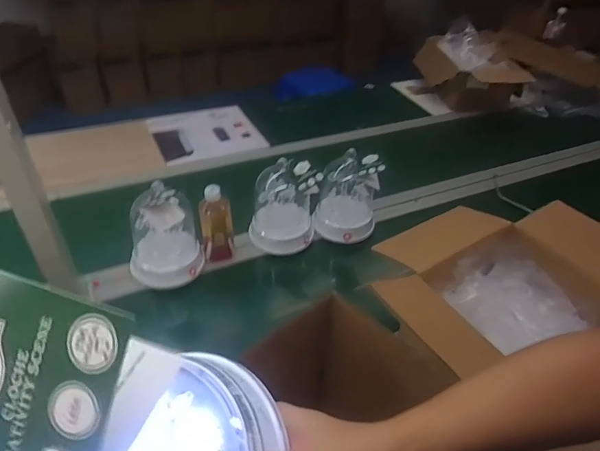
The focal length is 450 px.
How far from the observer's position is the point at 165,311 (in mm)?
1022

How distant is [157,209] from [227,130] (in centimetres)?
66.1

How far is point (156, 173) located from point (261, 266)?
0.40m

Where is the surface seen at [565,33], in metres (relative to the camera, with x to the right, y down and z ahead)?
(1.297, -0.938, 2.186)

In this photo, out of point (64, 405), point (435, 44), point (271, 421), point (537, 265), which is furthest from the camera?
point (435, 44)

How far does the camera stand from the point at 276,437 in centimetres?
27.8

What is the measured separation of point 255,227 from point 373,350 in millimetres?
609

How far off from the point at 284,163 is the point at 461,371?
1.841 feet

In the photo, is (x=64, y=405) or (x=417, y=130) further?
(x=417, y=130)

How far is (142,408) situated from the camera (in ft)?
0.55

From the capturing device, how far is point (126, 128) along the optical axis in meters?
1.36

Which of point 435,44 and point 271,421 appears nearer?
point 271,421

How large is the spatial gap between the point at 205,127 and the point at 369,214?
0.65 meters

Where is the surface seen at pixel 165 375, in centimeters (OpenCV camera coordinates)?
(-5.4, 6.0, 18.1)

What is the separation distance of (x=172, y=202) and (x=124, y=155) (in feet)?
1.70

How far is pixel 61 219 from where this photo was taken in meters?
1.13

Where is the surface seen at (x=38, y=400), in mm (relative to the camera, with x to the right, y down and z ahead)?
(-80, 54, 137)

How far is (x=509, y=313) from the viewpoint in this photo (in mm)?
708

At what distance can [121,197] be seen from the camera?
115.8 centimetres

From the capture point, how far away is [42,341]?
0.452 ft

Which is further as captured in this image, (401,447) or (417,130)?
(417,130)

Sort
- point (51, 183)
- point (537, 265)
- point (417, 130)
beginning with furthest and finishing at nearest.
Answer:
point (417, 130), point (51, 183), point (537, 265)

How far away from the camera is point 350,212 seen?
110.1 cm
